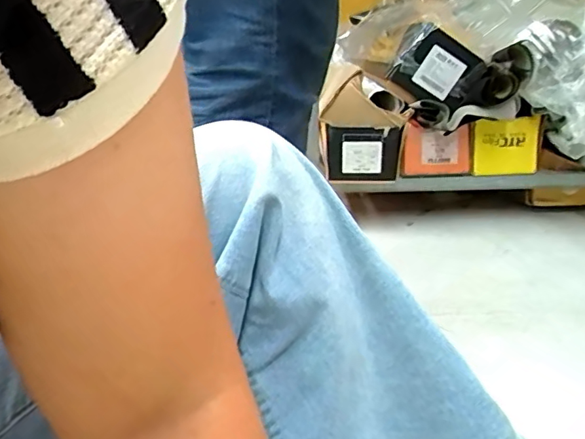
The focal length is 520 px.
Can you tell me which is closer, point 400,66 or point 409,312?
point 409,312

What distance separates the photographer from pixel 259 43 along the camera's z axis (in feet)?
1.909

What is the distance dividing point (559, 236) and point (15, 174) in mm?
1379

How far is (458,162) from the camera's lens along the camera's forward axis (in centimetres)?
133.9

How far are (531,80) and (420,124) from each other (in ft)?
0.884

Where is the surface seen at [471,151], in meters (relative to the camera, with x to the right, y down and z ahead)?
(0.457, -0.173, 1.325)

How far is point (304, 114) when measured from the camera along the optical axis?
0.613m

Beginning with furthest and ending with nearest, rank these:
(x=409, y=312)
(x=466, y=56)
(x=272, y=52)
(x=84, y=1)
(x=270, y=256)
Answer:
(x=466, y=56) > (x=272, y=52) > (x=409, y=312) > (x=270, y=256) > (x=84, y=1)

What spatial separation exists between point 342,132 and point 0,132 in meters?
1.228

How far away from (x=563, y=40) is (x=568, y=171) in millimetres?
354

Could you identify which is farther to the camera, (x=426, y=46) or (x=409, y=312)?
(x=426, y=46)

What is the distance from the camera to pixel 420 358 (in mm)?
365

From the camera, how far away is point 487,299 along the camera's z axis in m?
1.035

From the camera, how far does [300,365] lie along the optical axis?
33.1 cm

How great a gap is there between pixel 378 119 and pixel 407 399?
3.263 ft

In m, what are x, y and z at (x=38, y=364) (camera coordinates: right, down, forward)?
(-0.093, 0.053, 0.190)

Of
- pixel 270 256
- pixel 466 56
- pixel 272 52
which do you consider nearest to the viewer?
pixel 270 256

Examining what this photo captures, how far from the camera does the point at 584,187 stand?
4.357 ft

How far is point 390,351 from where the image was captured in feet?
1.228

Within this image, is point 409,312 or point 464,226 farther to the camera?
point 464,226

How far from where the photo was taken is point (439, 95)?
1.300 metres

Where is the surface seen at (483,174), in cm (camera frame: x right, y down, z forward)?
(50.1, -11.8, 136.3)

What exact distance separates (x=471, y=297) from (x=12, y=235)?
1.016 m
